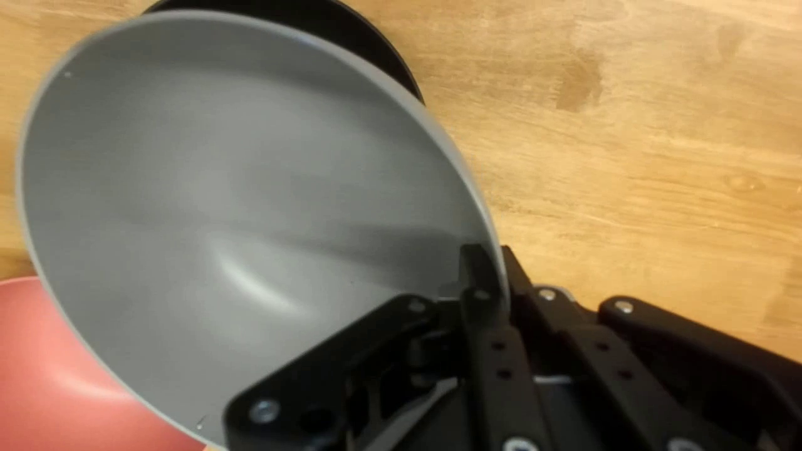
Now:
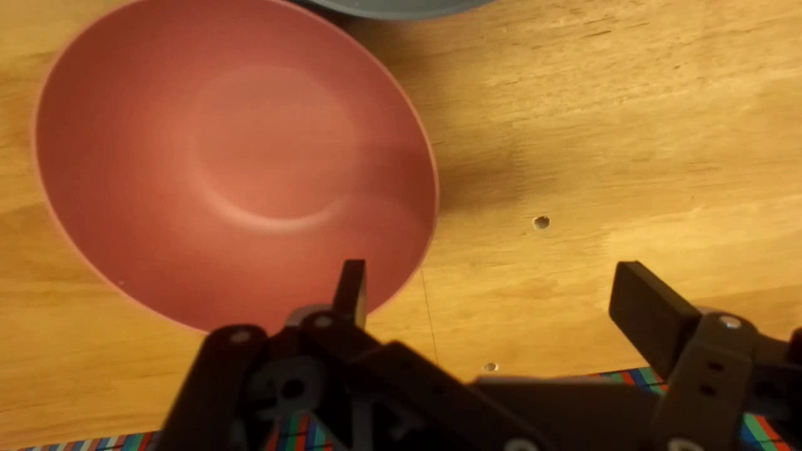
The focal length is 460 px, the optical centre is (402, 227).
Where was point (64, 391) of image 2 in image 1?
out of view
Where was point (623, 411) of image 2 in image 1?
on the gripper
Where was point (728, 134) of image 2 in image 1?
hidden
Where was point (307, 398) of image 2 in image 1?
on the gripper
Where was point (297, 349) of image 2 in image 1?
on the gripper
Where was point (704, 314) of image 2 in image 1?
on the gripper
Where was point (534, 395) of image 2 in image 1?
on the gripper
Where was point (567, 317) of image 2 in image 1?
out of view
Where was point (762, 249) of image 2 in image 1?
out of view
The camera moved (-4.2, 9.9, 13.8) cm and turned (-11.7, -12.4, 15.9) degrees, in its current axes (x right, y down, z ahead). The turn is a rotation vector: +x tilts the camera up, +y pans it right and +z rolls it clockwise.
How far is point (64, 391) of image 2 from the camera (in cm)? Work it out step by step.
In image 1: out of view, so can't triangulate
Estimated depth ≈ 36.2 cm
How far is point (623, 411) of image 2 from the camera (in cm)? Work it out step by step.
In image 1: it moves with the camera, so can't triangulate
Estimated depth ≈ 8.7 cm
